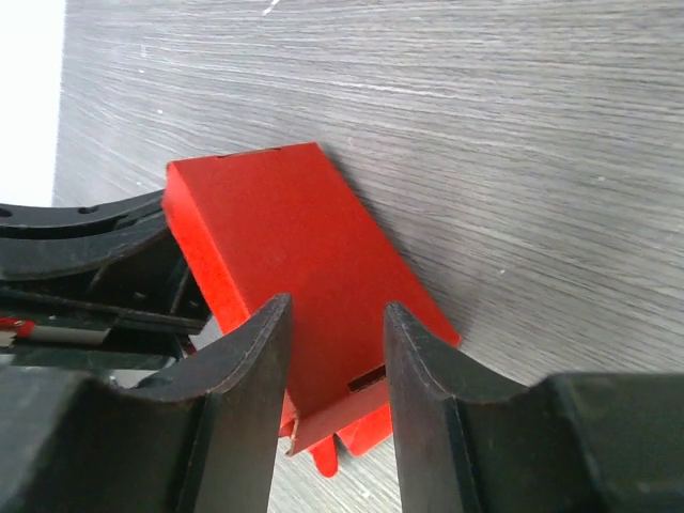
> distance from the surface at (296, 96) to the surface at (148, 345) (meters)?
0.159 m
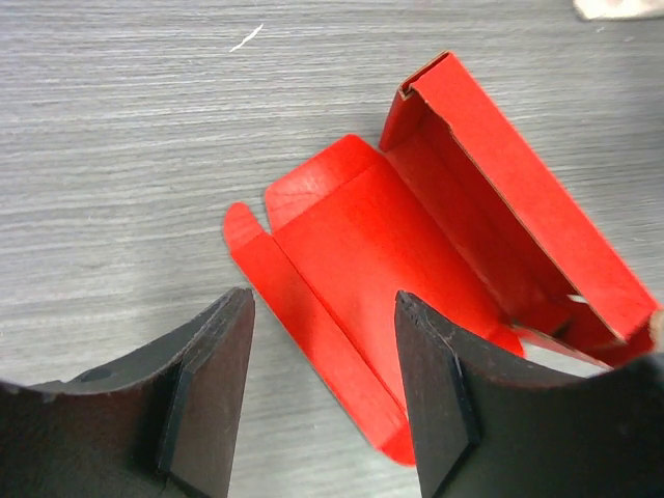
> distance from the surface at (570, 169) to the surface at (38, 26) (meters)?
0.315 m
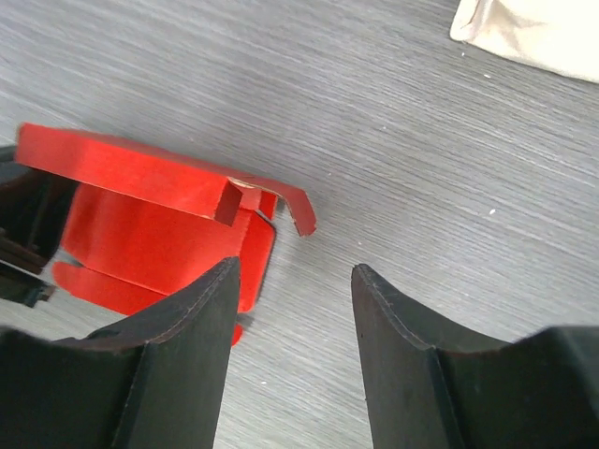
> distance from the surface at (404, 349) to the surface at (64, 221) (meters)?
0.240 m
